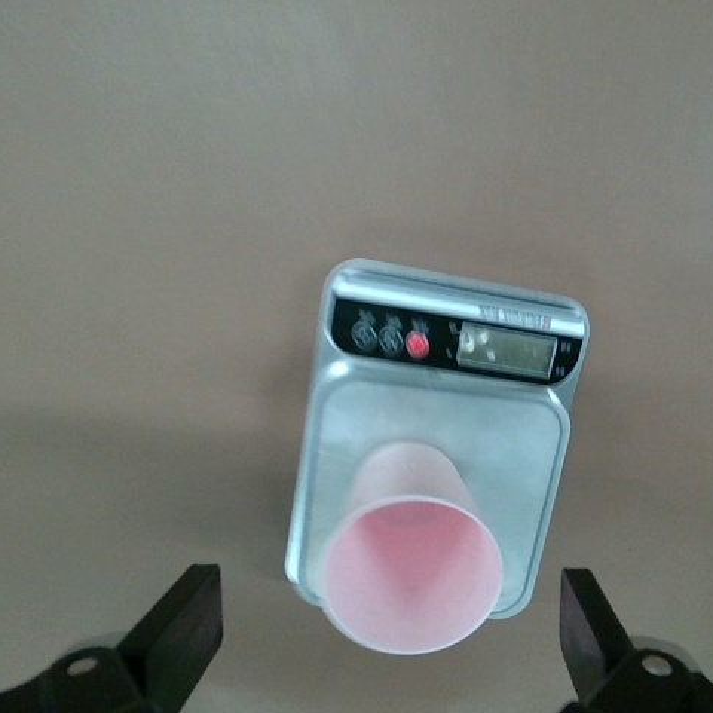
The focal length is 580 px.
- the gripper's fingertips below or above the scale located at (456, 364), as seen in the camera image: below
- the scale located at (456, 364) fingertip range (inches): 6.6
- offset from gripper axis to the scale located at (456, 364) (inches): 1.0 right / 1.9 up
